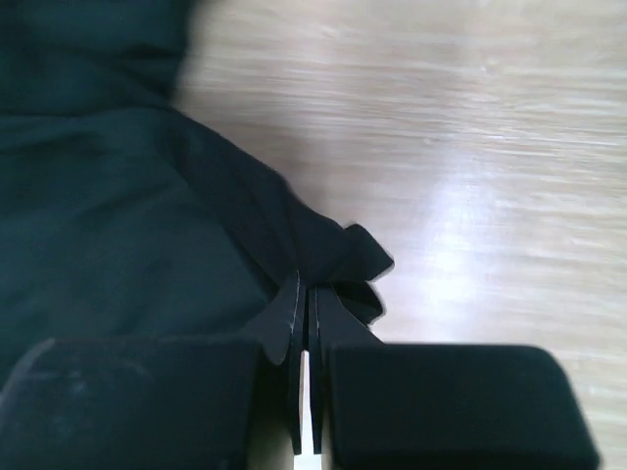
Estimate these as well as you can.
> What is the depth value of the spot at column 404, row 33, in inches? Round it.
9
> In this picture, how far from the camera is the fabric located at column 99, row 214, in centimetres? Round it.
28
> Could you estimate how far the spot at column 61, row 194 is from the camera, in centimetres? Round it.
28
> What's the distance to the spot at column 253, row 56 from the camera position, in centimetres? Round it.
25
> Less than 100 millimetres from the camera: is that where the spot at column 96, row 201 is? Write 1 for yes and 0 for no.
0
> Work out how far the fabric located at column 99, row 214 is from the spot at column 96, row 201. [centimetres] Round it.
1
